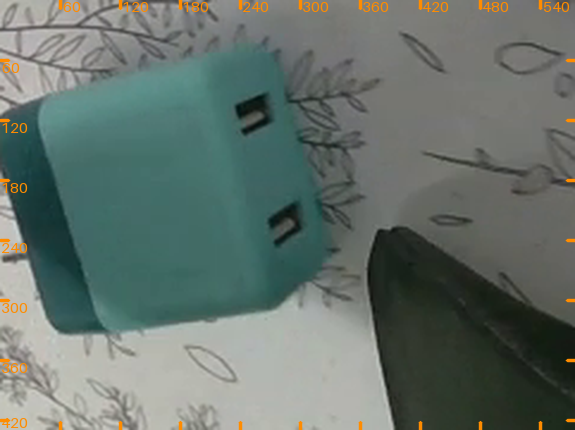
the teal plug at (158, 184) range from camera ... 14 centimetres
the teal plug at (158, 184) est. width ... 5 centimetres
